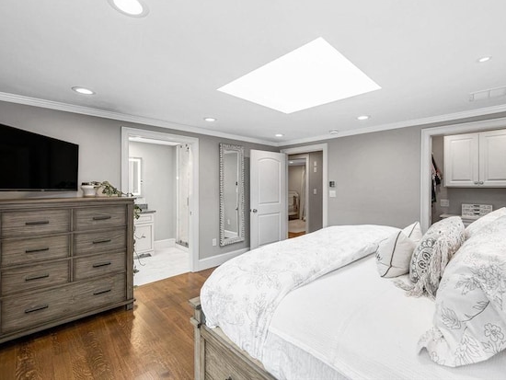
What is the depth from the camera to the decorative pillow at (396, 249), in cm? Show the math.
Edges: (414, 222), (393, 278)
True span parallel to the image plane ~ 36.0 cm
Span in the image = sqrt((414 - 393)**2 + (278 - 222)**2) = 60 px
Focal length ~ 250 px
Depth = focal length * true span / span in the image = 250 * 36.0 / 60 = 150.0 cm
